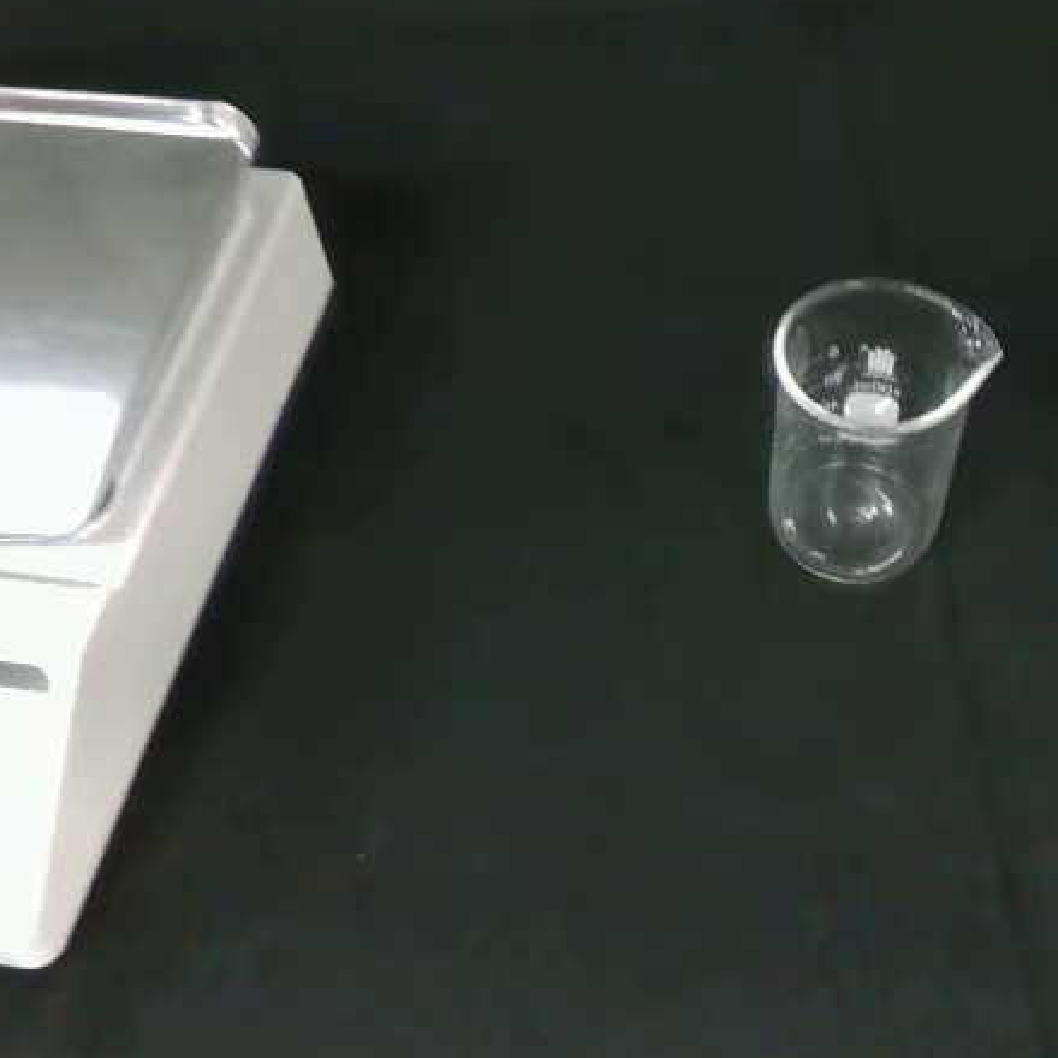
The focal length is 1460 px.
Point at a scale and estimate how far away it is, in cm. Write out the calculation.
Pixel: (80, 284)
Edge pixels: (84, 97), (84, 902)
Size in the image = 902 - 97 = 805 px
Physical size: about 23.3 cm
Depth = focal length * physical size / size in the image = 1460 * 23.3 / 805 = 42.3 cm
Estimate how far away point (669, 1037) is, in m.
0.354
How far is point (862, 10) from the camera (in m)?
0.572
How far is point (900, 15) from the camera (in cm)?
56.9
